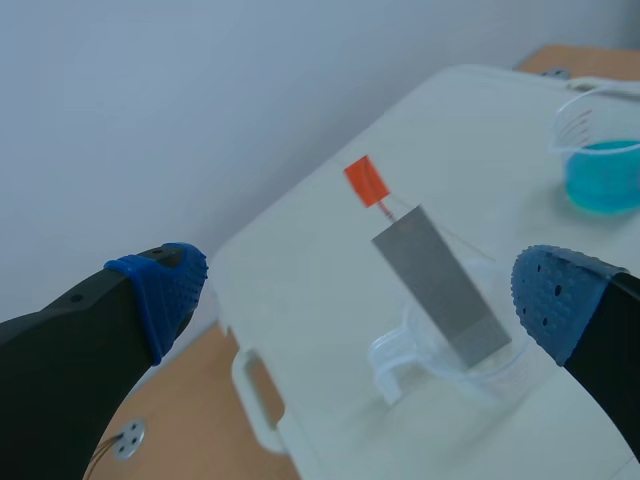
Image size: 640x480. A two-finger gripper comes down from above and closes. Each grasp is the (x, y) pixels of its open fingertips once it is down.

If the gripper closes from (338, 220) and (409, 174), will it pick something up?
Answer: Yes

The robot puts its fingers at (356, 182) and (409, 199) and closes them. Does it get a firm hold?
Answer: Yes

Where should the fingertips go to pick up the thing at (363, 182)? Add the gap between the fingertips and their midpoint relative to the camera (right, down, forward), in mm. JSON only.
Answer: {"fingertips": [[349, 213], [400, 183]], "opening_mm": 42, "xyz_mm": [38, -36, 289]}

